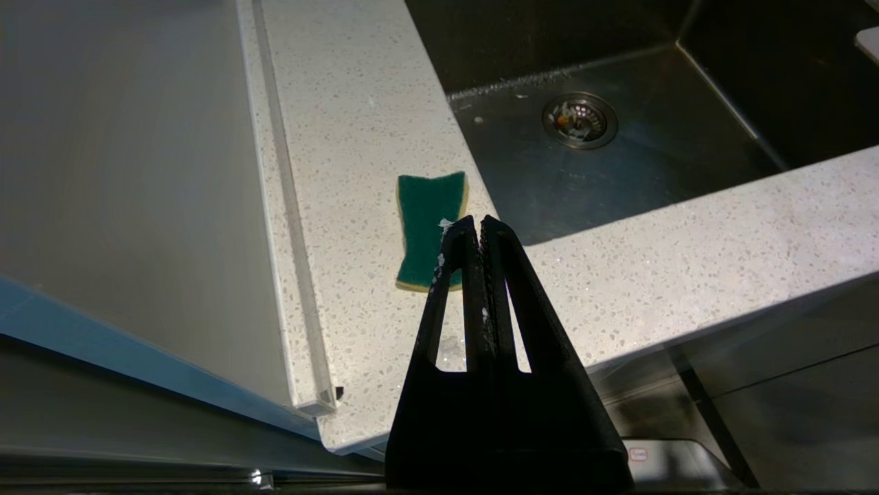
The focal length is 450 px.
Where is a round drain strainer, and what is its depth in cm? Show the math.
Pixel: (578, 114)
Edge pixels: (542, 120), (617, 120)
Size in pixels = 617 - 542 = 75 px
True size ~ 11.5 cm
Depth = focal length * true size / size in pixels = 450 * 11.5 / 75 = 69.0 cm
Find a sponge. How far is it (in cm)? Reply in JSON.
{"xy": [431, 198], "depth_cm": 36.2}
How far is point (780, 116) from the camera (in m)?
0.634
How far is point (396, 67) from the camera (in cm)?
45.5
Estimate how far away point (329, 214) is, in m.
0.365
